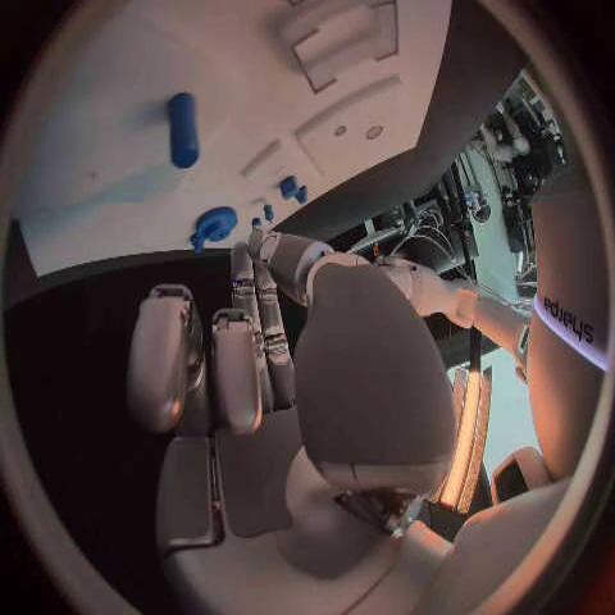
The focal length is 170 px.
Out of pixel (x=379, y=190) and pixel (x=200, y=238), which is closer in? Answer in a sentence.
Pixel (x=200, y=238) is closest.
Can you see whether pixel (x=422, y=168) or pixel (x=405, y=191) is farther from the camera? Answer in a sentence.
It would be pixel (x=405, y=191).
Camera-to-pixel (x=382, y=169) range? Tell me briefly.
Approximately 27.1 cm.
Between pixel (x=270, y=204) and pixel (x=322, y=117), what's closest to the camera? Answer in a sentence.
Pixel (x=322, y=117) sits closer.
